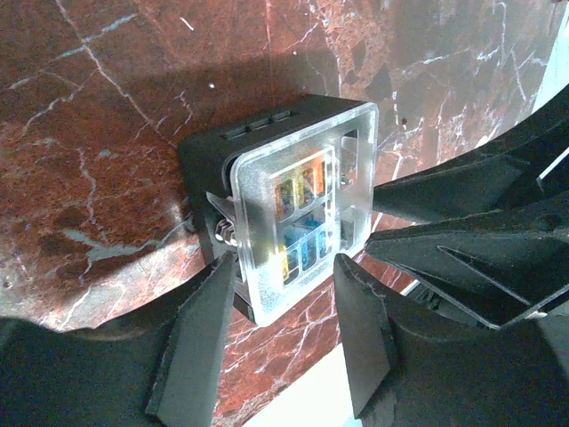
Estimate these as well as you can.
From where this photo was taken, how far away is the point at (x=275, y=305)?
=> 162 mm
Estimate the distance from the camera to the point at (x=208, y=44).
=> 133 mm
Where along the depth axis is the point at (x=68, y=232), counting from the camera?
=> 121 mm
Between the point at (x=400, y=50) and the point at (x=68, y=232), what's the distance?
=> 215 mm
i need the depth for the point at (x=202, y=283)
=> 106 mm
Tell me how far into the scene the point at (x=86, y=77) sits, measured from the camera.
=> 109 mm
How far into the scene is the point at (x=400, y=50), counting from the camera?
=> 225 mm
